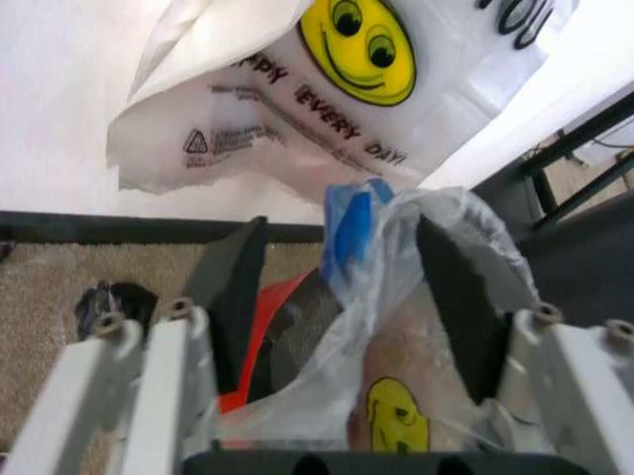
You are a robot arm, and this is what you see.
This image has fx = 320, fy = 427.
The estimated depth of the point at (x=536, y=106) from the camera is 17.9 in.
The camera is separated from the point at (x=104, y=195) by 14.4 in.
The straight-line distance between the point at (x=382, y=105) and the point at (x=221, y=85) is 5.5 in.
